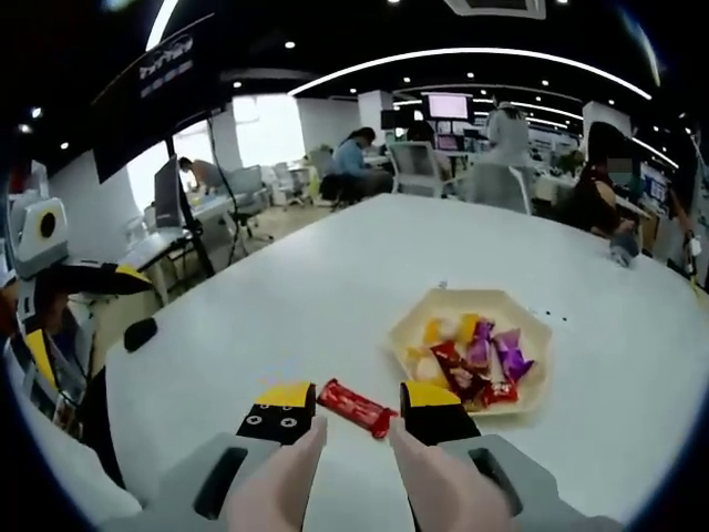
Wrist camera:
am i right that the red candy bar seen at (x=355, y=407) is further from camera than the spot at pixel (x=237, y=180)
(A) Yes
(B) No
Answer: (B)
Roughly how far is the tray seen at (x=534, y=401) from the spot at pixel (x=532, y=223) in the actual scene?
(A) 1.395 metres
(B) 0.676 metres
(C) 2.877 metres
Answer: (B)
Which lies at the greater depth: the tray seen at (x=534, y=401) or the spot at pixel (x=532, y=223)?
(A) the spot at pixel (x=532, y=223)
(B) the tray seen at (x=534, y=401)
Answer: (A)
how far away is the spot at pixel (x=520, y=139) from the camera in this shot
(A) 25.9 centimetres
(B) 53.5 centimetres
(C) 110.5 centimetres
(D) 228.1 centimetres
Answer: (C)
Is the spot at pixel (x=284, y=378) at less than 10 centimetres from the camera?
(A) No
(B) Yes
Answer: (A)
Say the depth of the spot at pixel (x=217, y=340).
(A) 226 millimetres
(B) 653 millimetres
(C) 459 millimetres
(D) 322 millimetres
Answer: (D)
